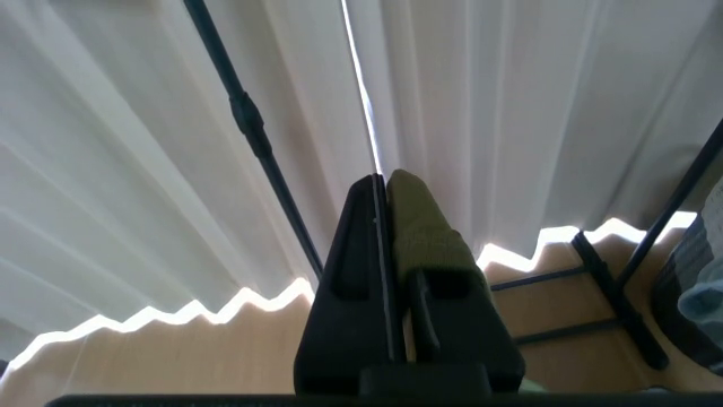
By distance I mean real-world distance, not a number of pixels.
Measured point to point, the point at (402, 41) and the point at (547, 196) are fifty-eight centimetres apart.
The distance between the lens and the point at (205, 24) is forty-two centimetres.
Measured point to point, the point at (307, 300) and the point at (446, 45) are ninety-one centimetres apart.
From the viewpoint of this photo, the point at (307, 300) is one hundred twenty-five centimetres away.
